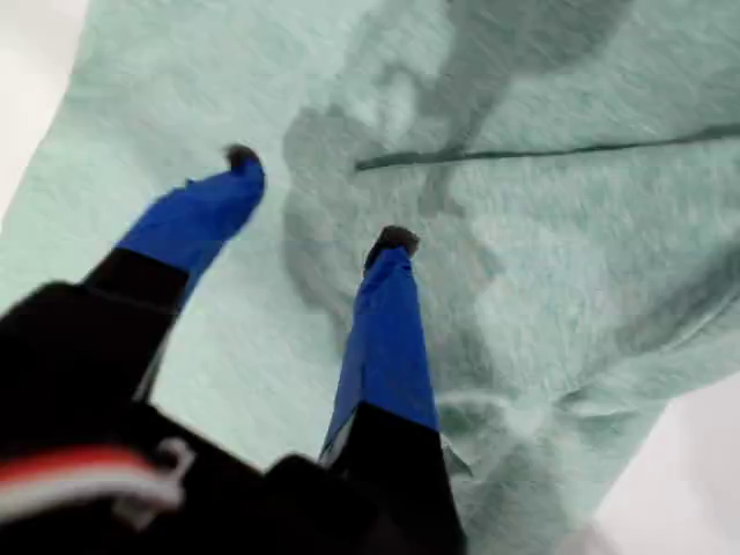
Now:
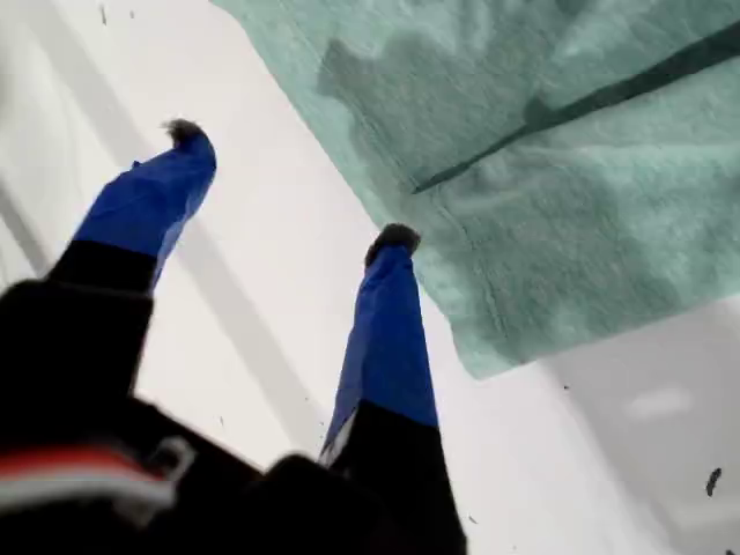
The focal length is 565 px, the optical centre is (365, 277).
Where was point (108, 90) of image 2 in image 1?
out of view
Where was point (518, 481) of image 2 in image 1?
out of view
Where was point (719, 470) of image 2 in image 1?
out of view
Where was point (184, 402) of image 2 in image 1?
out of view
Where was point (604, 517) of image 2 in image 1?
out of view
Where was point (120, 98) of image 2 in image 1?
out of view
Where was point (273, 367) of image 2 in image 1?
out of view
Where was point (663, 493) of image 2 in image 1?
out of view
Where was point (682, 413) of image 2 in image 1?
out of view
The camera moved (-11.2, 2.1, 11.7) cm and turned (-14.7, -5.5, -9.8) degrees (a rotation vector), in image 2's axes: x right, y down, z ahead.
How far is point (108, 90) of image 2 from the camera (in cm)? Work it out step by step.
In image 1: out of view, so can't triangulate
Estimated depth ≈ 27.7 cm
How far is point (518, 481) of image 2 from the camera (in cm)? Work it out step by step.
In image 1: out of view, so can't triangulate
Estimated depth ≈ 23.3 cm
